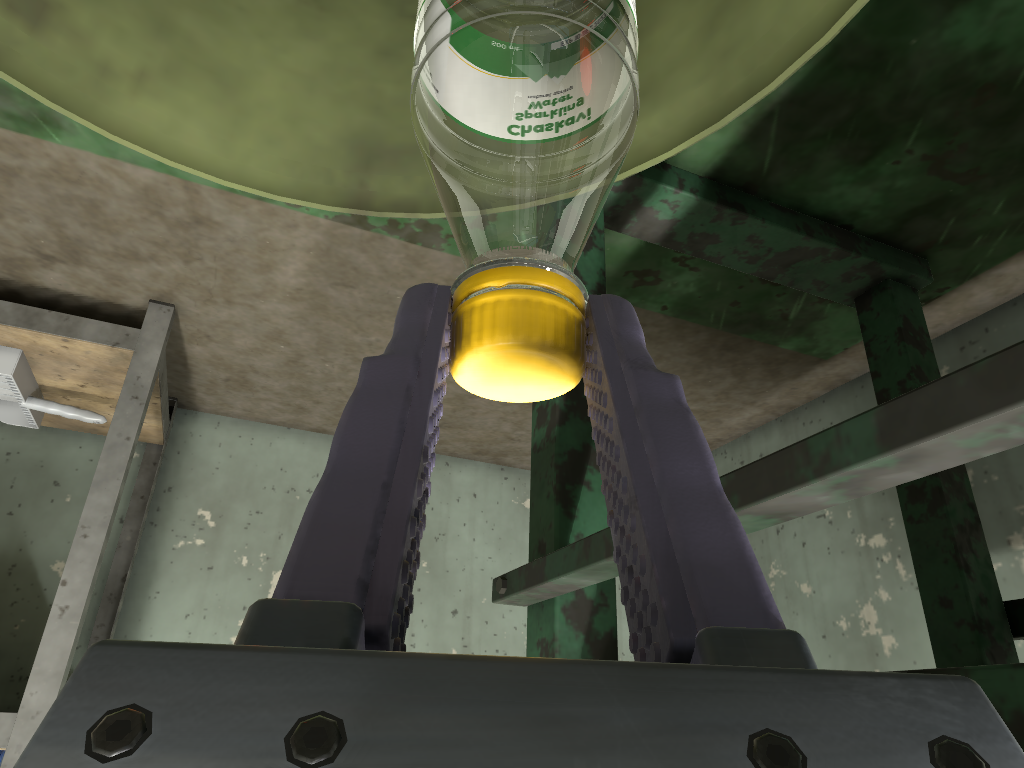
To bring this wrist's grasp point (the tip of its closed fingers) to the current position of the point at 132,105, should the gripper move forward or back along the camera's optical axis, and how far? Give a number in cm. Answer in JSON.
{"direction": "forward", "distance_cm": 16.0}

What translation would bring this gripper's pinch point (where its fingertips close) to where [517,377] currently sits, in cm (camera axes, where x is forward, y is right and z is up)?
(-1.2, 0.0, -1.4)

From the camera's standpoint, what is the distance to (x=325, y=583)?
8.1 cm

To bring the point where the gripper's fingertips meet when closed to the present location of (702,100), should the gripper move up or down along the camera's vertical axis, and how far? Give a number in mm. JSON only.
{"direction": "up", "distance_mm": 113}

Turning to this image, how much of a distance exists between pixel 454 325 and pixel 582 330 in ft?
0.094

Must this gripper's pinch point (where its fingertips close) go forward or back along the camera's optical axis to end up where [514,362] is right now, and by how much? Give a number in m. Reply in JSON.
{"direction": "back", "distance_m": 0.018}

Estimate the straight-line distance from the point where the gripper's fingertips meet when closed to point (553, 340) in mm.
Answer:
26

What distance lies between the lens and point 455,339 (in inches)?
5.91

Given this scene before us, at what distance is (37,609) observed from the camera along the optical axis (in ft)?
4.273

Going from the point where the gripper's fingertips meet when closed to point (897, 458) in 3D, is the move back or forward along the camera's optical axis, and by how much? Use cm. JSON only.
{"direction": "forward", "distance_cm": 10.0}

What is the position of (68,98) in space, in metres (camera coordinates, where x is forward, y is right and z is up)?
(0.311, -0.200, 0.129)

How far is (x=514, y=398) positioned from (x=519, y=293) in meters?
0.030

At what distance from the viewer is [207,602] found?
1.419 m

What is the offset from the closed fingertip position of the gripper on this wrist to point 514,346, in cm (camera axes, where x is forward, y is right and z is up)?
(-2.5, -0.1, -0.8)

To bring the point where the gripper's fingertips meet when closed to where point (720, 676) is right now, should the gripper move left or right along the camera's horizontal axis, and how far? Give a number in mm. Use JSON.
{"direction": "right", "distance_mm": 17}

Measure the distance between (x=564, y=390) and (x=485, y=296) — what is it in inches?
1.17

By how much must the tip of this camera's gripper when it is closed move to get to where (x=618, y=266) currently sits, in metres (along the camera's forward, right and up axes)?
(0.858, 0.157, 0.159)

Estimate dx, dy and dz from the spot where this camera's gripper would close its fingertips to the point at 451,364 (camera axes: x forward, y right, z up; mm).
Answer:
(-15, -15, -11)

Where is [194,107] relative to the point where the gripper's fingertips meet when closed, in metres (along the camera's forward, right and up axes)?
(0.178, -0.161, 0.123)

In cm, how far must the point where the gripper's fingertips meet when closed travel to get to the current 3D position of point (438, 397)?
4.6
